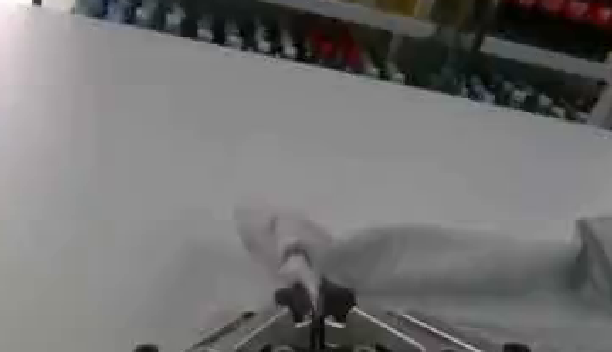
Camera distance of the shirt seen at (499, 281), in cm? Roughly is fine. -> Approximately 32 cm.
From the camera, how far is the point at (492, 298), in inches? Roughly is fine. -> Approximately 12 in.
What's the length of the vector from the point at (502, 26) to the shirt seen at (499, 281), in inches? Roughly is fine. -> Approximately 50 in.
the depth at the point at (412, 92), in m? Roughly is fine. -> Approximately 0.64 m.
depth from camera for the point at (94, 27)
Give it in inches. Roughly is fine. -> Approximately 22 in.
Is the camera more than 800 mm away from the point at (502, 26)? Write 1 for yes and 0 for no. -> 1
